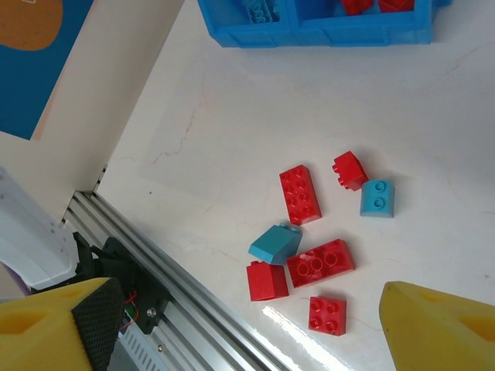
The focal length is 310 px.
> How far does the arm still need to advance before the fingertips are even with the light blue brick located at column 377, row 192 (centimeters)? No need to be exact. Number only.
19
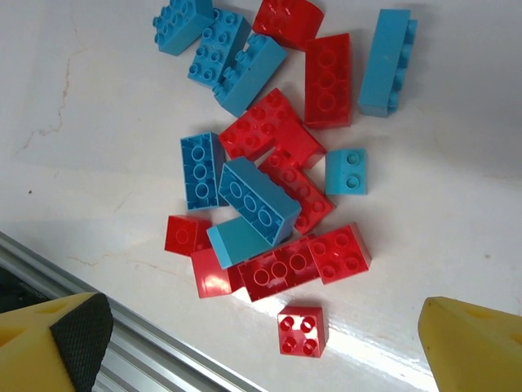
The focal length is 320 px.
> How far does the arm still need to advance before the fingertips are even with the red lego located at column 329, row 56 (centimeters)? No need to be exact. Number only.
19
